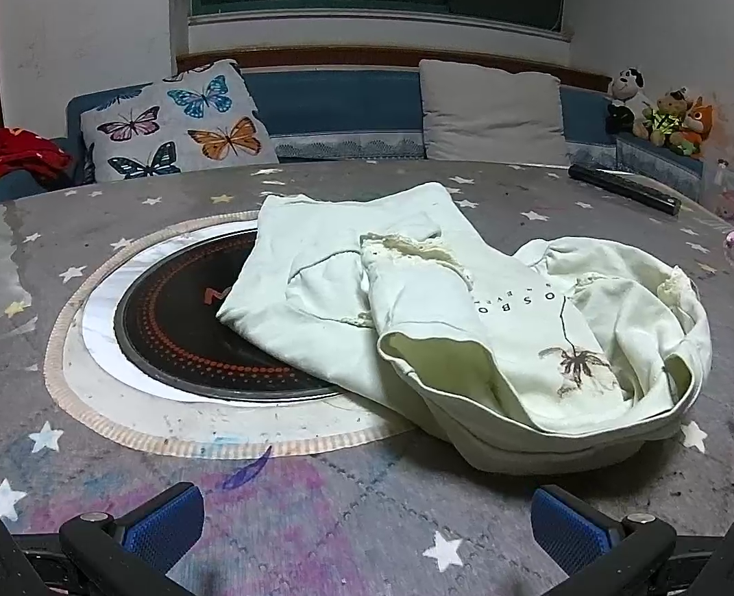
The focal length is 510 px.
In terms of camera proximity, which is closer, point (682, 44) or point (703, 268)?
point (703, 268)

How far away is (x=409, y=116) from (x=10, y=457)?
6.306 ft

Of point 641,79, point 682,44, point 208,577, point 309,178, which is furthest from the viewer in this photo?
point 641,79

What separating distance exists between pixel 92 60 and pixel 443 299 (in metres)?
2.092

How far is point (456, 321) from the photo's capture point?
21.4 cm

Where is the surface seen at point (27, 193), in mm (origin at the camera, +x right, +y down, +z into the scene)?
(-1051, -362, 1313)

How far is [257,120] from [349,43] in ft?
3.276

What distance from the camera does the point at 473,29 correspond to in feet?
7.898

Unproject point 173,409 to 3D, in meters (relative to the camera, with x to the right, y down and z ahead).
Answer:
(-0.098, 0.054, 0.238)

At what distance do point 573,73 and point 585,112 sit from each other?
0.536m

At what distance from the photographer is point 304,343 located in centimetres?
27.5

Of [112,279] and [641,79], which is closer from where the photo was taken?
[112,279]

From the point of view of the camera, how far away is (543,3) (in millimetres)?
2495

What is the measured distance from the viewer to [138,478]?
19.5 centimetres

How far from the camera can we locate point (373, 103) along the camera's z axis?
1.876m

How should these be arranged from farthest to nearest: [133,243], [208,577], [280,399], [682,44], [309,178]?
[682,44] > [309,178] > [133,243] > [280,399] > [208,577]

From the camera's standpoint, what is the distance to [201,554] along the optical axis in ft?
0.543

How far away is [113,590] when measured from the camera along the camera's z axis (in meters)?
0.066

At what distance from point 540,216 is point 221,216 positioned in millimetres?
318

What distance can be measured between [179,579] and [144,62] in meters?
2.094

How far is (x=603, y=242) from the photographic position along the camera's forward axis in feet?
1.140

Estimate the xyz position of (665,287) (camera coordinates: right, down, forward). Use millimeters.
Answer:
(183, -12, 276)
